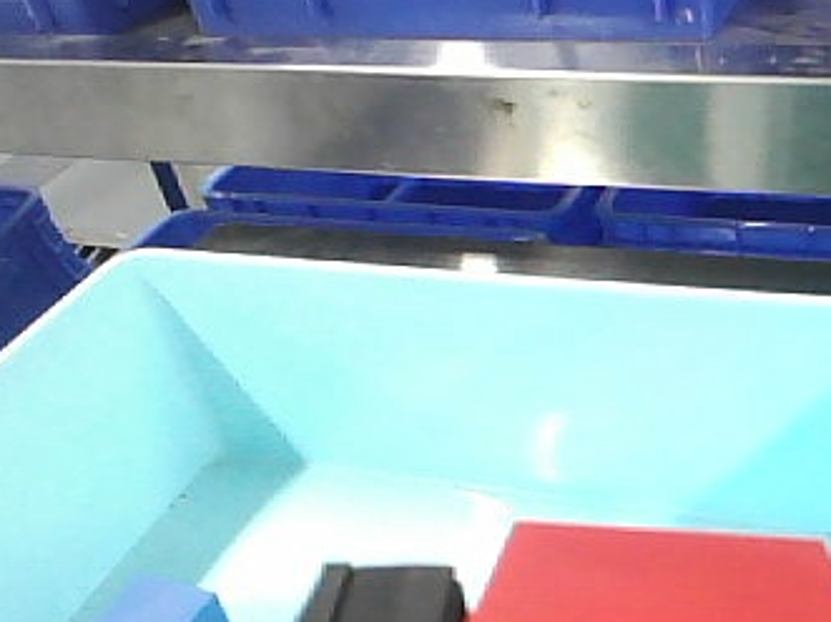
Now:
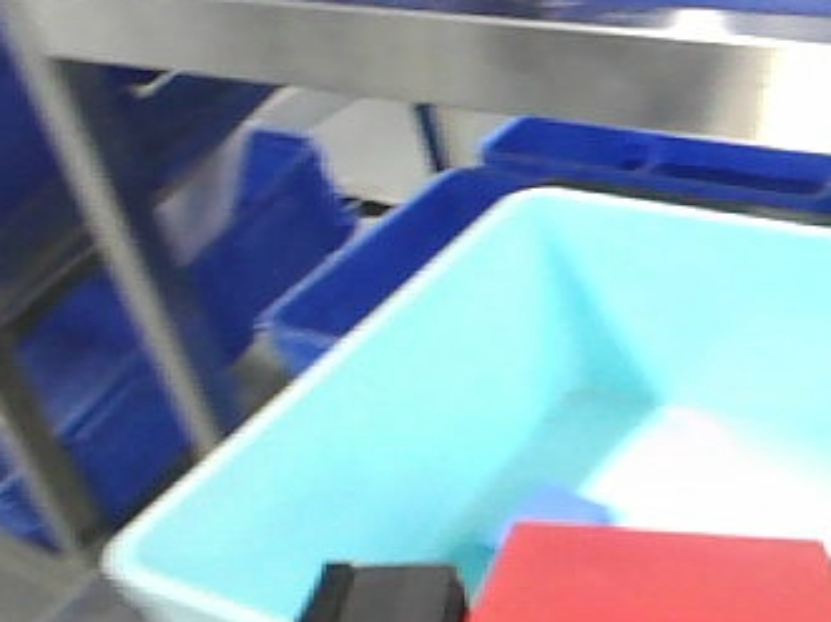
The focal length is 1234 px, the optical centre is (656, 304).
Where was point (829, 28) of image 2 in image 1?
[474, 52]
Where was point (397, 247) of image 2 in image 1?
hidden
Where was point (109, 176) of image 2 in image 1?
out of view
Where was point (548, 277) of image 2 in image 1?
[162, 343]
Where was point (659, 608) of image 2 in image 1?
on the gripper
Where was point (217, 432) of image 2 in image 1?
out of view
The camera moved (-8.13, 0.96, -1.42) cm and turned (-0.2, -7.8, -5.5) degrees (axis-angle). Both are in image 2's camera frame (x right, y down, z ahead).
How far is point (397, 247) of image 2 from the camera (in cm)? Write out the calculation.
In image 1: hidden, so can't triangulate
Depth by eye ≈ 123.6 cm
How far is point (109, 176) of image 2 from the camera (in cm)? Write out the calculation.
In image 1: out of view, so can't triangulate
Depth by eye ≈ 96.4 cm
